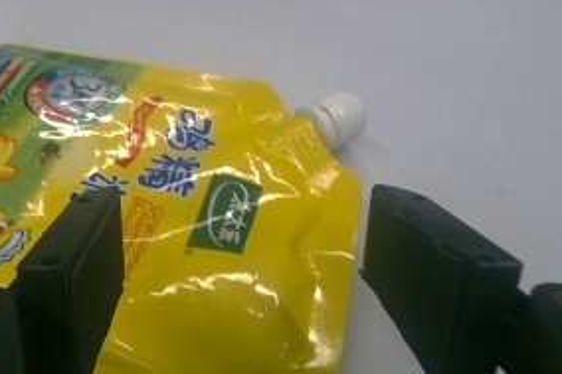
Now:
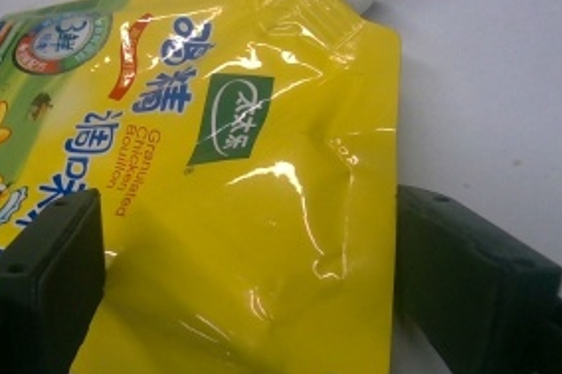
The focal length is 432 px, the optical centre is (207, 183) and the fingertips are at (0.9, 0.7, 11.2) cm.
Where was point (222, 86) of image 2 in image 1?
[221, 183]
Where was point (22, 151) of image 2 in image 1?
[27, 193]
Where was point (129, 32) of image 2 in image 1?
[140, 108]
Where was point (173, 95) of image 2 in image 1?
[178, 180]
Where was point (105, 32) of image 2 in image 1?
[118, 101]
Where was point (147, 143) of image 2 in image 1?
[151, 217]
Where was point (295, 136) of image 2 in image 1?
[278, 244]
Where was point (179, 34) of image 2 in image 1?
[183, 122]
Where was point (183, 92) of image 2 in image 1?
[187, 179]
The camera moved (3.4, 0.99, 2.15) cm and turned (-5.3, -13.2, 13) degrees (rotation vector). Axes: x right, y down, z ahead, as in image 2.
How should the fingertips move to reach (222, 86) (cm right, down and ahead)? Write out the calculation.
Same point in image 1: (221, 183)
Lens distortion: small
With the camera's turn undone = (221, 183) rotated by (5.3, 13.2, -13) degrees = (318, 128)
Shift in x = 318 − 222 = 96 px
Pixels from centre = 318 − 207 = 111 px
Depth = (focal length × move right − pixels from centre × move ahead) ÷ shift = (432 × 3.4 − 111 × 2.15) ÷ 96 = (1468.8 − 238.65) ÷ 96 = 1230.15 ÷ 96 = 12.8 cm
Right of the camera = (x − centre x) × depth ÷ focal length = (222 − 207) × 12.8 ÷ 432 = 0.4 cm
Down from the camera = (y − centre y) × depth ÷ focal length = (86 − 183) × 12.8 ÷ 432 = -2.9 cm
Offset = (right, down, depth) − fingertips = (0.4, -2.9, 12.8) − (0.9, 0.7, 11.2) = (-0.5, -3.6, 1.6) cm
Between the fingers? no
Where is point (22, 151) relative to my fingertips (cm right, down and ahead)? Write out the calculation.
Same point in image 1: (27, 193)
Lens distortion: small
With the camera's turn undone = (27, 193) rotated by (5.3, 13.2, -13) degrees = (137, 181)
Shift in x = 137 − 22 = 115 px
Pixels from centre = 137 − 207 = -70 px
Depth = (focal length × move right − pixels from centre × move ahead) ÷ shift = (432 × 3.4 − (-70) × 2.15) ÷ 115 = (1468.8 − (-150.5)) ÷ 115 = 1619.3 ÷ 115 = 14.1 cm
Right of the camera = (x − centre x) × depth ÷ focal length = (22 − 207) × 14.1 ÷ 432 = -6.0 cm
Down from the camera = (y − centre y) × depth ÷ focal length = (151 − 183) × 14.1 ÷ 432 = -1.0 cm
Offset = (right, down, depth) − fingertips = (-6.0, -1.0, 14.1) − (0.9, 0.7, 11.2) = (-6.9, -1.7, 2.9) cm
Between the fingers? no
